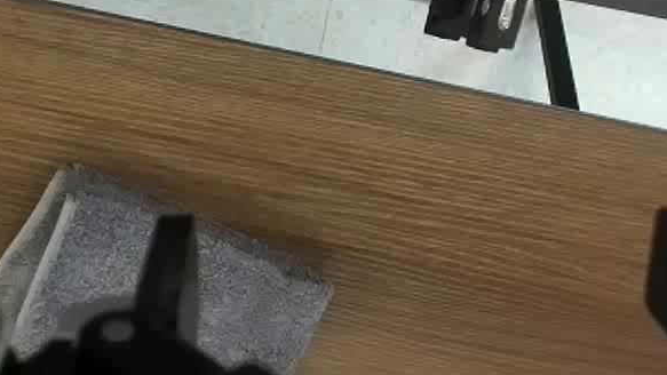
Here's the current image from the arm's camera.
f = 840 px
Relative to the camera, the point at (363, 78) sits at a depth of 48 centimeters.
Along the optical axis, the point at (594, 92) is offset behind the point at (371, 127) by 70 centimeters.
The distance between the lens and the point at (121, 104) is 47 centimeters.
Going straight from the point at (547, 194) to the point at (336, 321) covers 15 centimeters.
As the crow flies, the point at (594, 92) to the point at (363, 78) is 79 centimeters.
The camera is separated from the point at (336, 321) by 52 centimeters.
